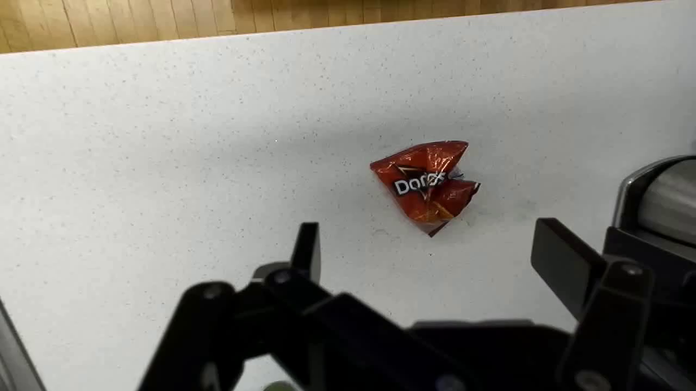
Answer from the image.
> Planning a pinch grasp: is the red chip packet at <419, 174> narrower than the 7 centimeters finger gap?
no
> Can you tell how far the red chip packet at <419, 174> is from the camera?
0.521 meters
